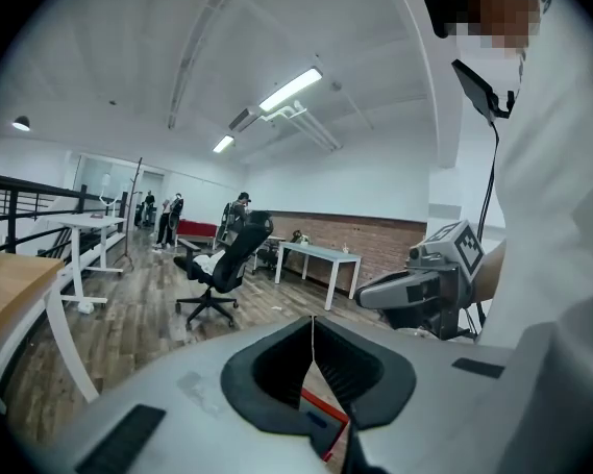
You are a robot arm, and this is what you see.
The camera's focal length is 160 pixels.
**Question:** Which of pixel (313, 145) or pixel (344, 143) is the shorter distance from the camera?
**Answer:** Pixel (344, 143)

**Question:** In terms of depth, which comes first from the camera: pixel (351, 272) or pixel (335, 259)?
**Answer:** Pixel (335, 259)

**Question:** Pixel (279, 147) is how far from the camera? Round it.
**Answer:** Around 13 feet

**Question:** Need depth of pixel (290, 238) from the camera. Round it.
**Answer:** Around 12 feet

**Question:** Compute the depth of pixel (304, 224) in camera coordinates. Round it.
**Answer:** Around 11 feet

